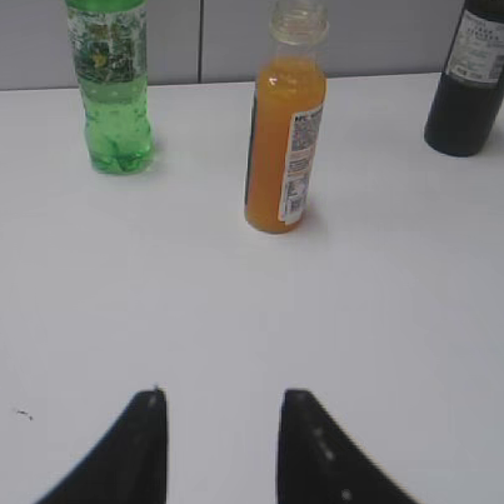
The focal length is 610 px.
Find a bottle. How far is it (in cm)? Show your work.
Location: (285, 149)
Edges: (253, 108), (321, 120)
Apparent size = sqrt((321 - 253)^2 + (120 - 108)^2) = 69 px
True size ≈ 5.0 cm
Depth = focal length * true size / apparent size = 610 * 5.0 / 69 = 44.2 cm
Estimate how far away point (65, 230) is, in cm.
51.6
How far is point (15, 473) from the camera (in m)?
0.364
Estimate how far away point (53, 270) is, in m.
0.482
